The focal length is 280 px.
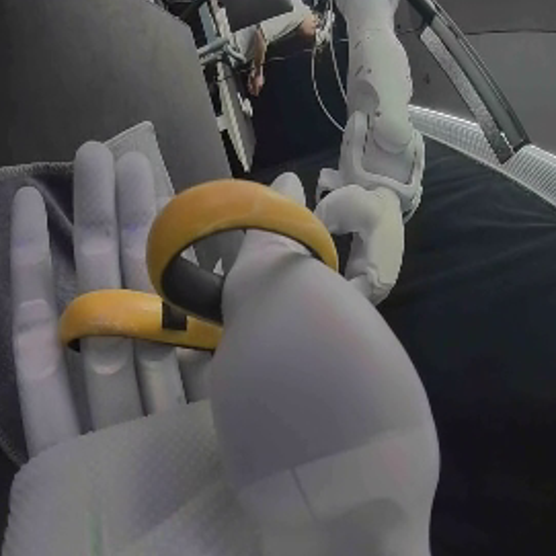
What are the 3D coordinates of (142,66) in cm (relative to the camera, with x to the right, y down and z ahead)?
(-17.7, -23.1, 30.0)

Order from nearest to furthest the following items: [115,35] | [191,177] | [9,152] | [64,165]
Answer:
[9,152] → [64,165] → [115,35] → [191,177]

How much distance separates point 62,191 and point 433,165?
2.132m

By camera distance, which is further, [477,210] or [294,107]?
[294,107]

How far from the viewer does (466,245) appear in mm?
1162

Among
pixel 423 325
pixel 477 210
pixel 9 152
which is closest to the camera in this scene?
pixel 9 152

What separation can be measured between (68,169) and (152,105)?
0.702ft

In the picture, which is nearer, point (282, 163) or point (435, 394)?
point (435, 394)

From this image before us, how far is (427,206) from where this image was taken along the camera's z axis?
4.797 feet

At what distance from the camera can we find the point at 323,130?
239.2 centimetres

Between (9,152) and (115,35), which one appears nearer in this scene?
(9,152)

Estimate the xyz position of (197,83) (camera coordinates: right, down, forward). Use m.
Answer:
(-0.177, -0.364, 0.560)

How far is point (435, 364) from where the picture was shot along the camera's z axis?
85.6cm

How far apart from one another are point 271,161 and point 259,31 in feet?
3.917

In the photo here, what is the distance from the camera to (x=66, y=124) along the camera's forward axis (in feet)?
0.528

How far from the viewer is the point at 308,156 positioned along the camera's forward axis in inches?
95.20

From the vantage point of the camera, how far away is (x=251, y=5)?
1.047m

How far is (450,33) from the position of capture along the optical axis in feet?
1.736

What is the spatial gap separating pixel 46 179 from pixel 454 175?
2.021 metres

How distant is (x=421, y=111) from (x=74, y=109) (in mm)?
2557

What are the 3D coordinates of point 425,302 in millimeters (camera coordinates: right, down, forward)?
(594, 82, 1036)

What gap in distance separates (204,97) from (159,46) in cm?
23.2

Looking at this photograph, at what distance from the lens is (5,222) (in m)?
0.102
